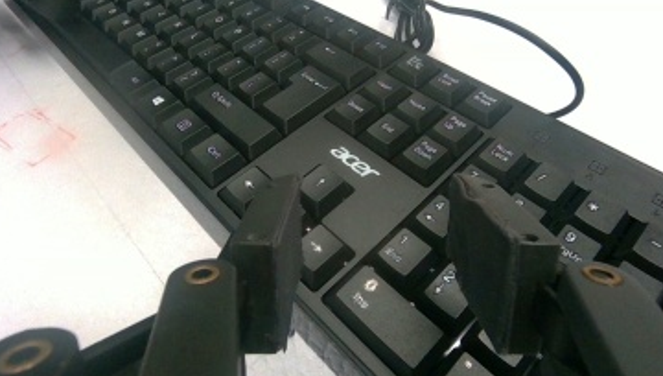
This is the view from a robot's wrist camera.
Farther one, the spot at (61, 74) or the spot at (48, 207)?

spot at (61, 74)

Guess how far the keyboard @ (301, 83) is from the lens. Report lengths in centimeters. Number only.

18.5

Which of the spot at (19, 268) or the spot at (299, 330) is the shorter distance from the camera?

spot at (299, 330)

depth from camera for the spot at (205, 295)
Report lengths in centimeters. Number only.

6.3

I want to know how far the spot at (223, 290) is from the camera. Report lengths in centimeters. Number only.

6.4

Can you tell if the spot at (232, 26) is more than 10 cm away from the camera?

yes

